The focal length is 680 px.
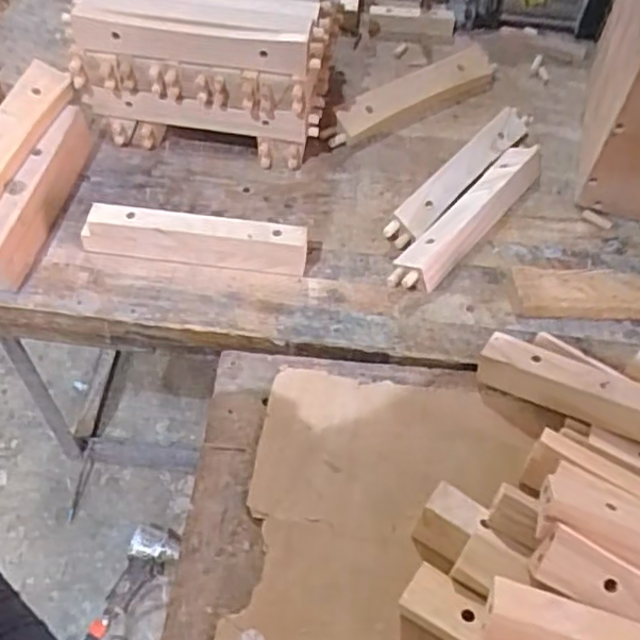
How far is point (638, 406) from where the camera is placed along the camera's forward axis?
0.570 metres

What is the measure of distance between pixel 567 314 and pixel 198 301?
1.220ft

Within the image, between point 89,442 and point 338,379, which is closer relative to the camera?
point 338,379

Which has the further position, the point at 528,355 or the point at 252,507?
the point at 528,355

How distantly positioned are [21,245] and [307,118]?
1.060 feet

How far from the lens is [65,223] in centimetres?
73.5

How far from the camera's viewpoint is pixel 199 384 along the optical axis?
1.479 m

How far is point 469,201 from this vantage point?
751mm

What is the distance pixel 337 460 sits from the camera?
1.890 ft

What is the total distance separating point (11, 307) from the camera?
2.239ft

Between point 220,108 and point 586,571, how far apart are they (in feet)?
1.871

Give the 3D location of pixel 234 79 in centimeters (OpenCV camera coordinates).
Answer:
(-9.2, -25.7, 72.6)

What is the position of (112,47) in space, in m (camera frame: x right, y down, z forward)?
(-0.222, -0.291, 0.724)

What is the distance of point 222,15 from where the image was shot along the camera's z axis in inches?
28.44

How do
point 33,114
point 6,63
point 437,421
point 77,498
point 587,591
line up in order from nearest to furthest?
point 587,591 → point 437,421 → point 33,114 → point 6,63 → point 77,498

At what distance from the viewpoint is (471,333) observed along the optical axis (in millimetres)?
675

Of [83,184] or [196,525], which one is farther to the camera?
[83,184]

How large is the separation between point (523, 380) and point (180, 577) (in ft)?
1.101

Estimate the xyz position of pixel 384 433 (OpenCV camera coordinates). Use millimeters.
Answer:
(56, 99, 594)

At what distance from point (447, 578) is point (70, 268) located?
0.481 metres

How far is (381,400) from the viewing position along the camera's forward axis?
614mm

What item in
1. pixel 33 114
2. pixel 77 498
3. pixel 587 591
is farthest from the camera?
pixel 77 498

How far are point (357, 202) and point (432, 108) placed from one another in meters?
0.199
